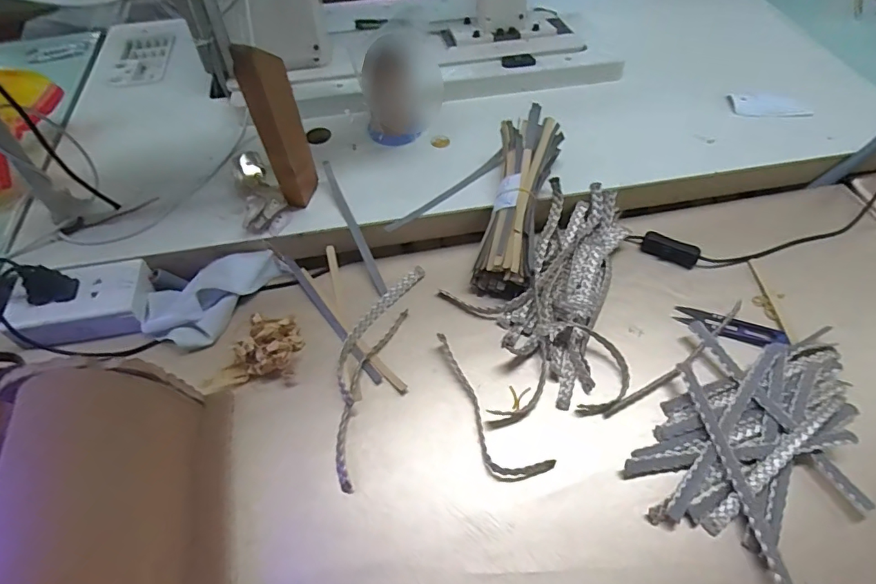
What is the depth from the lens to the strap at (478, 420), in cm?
44.2
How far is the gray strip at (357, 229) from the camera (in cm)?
54.7
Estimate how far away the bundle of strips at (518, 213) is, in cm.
54.0
